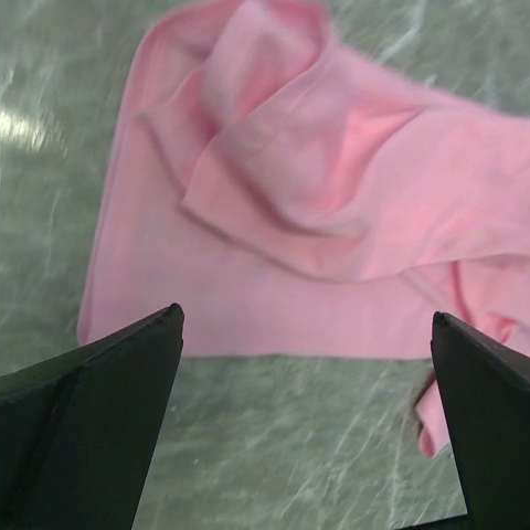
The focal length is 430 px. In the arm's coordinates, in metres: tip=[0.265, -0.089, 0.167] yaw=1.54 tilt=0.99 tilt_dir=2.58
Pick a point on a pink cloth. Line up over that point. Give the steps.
Pink cloth: pixel (318, 201)
Where the gripper would land: (167, 280)
Gap right in the image: about 0.087 m
Gap up in the image: about 0.051 m
Image right, in the arm's axes = (cos(yaw), sin(yaw)) = (cos(1.54), sin(1.54)) = (0.031, 1.000)
Image up, in the arm's axes = (-sin(yaw), cos(yaw)) = (-1.000, 0.031)
Move = gap right * image right + gap up * image up = 0.087 * (0.031, 1.000) + 0.051 * (-1.000, 0.031) = (-0.048, 0.089) m
Target = tip + move = (0.265, -0.089) + (-0.048, 0.089) = (0.217, 0.000) m
Distance to move = sqrt((-0.048)^2 + 0.089^2) = 0.101 m
Lined up before moving (within 0.02 m)? 0.101 >= 0.02, so no
